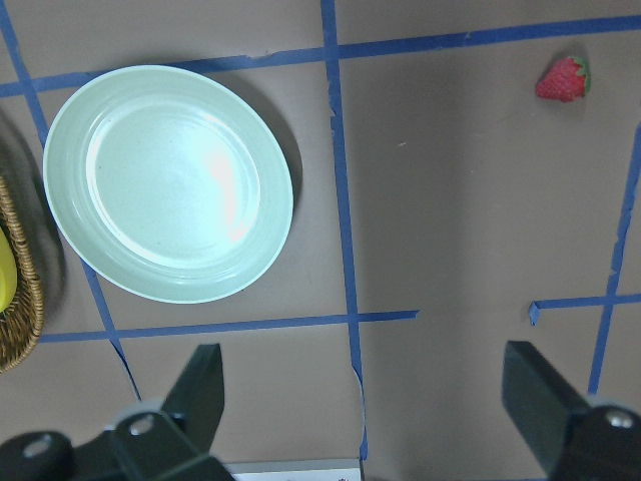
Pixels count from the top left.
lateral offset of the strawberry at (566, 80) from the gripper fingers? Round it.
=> 6 inches right.
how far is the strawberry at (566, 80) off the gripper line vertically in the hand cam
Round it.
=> 4 inches up.
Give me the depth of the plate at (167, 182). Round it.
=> ~15 inches.
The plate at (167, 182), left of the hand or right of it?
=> Left.
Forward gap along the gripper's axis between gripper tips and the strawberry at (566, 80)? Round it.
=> ~8 inches.
